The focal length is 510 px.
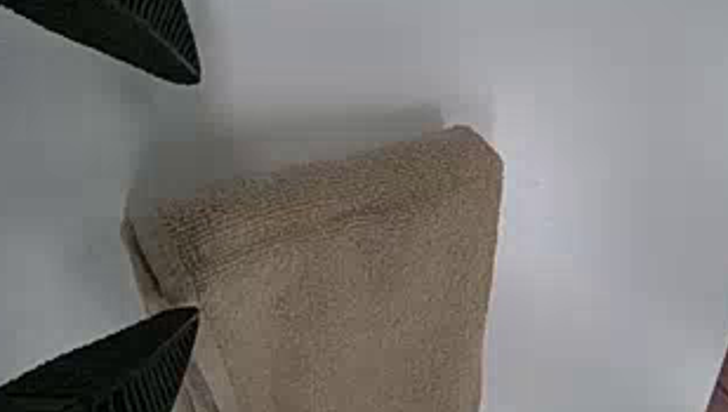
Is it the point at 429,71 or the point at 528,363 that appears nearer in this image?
the point at 429,71

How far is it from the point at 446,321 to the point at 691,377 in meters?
0.389

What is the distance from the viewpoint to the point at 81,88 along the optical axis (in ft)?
0.605

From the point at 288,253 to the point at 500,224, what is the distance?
0.142m

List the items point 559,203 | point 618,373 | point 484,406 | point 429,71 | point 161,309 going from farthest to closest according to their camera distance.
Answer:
point 618,373 → point 484,406 → point 559,203 → point 429,71 → point 161,309

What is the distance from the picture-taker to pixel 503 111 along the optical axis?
0.263m

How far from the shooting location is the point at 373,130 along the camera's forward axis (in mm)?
239

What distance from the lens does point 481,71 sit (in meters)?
0.248

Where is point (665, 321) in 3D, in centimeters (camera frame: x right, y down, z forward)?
(26.3, 10.1, 43.0)

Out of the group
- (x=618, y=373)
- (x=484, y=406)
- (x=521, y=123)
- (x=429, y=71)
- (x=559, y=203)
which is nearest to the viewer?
(x=429, y=71)

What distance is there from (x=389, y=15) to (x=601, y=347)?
326 mm

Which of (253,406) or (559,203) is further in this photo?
(559,203)

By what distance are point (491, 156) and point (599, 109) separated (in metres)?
0.098

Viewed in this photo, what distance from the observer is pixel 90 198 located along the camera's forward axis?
20.2 centimetres

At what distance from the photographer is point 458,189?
0.233 m

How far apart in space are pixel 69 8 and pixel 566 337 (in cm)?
36.7

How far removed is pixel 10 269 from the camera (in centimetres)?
20.2

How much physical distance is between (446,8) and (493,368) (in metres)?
0.246

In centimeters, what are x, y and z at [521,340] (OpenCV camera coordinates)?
(11.1, 9.4, 35.4)

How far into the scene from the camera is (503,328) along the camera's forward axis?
0.340 meters

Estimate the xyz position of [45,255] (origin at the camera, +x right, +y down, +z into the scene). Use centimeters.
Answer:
(-12.3, 1.9, 20.4)

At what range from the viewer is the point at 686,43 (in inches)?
11.68

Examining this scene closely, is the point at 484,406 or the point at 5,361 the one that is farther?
the point at 484,406
